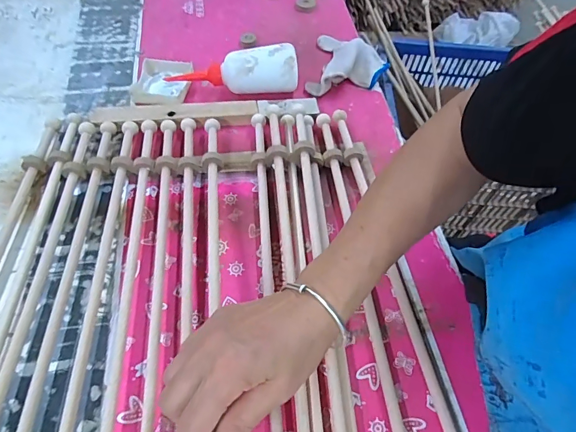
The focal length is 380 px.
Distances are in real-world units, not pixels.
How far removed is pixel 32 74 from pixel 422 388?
62.1 centimetres

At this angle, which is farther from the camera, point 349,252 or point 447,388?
point 447,388

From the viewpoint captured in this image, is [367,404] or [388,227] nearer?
[388,227]

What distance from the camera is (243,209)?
434 millimetres

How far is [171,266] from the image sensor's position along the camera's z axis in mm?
391

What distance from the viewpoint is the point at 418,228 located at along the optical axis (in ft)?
0.977

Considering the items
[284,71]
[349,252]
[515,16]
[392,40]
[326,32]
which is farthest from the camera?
[515,16]

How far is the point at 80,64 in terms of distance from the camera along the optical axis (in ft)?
1.818

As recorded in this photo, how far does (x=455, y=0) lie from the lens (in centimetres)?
145.9

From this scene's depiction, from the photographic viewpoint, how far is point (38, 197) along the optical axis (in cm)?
42.7

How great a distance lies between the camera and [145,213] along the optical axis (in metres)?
0.422

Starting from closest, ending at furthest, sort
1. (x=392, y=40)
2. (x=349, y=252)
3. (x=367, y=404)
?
(x=349, y=252)
(x=367, y=404)
(x=392, y=40)

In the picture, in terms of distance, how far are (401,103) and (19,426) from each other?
0.947m

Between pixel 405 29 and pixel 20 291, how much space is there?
155.9cm

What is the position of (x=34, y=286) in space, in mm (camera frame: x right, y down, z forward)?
(-245, 68, 371)

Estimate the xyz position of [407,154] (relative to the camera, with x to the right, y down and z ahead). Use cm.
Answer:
(10.1, -5.2, 32.4)

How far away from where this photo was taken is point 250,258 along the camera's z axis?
15.75 inches

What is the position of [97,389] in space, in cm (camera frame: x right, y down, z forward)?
(-16.2, 14.7, 32.6)

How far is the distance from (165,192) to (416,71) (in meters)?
0.917

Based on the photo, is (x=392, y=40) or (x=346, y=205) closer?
(x=346, y=205)

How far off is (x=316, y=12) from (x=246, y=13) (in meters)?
0.117

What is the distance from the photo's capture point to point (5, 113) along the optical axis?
49.6cm

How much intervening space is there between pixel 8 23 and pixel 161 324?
553mm
